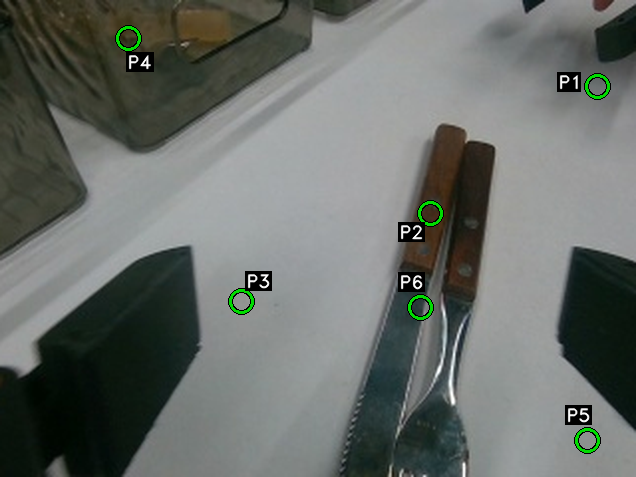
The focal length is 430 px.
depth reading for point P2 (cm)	18.7
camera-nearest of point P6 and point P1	point P6
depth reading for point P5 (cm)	14.0
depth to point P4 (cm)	17.8
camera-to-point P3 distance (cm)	16.8
